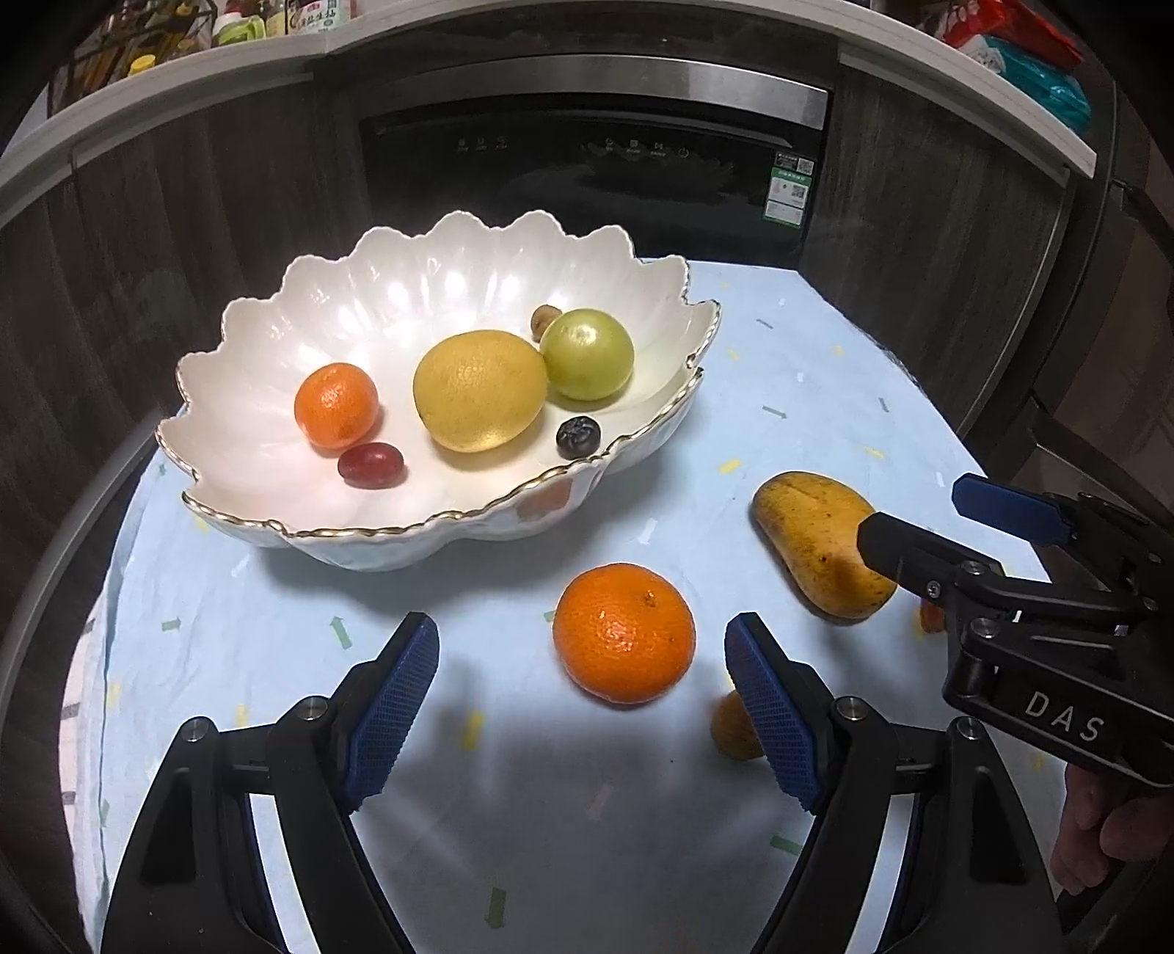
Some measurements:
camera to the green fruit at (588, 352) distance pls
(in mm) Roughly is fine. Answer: Approximately 203 mm.
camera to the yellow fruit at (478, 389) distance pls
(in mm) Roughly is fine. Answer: Approximately 173 mm.
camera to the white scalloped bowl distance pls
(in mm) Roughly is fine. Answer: Approximately 267 mm.
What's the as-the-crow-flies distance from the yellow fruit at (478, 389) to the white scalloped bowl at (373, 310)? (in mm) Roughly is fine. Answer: Approximately 163 mm.
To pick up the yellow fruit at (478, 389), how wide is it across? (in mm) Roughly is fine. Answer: Approximately 58 mm.
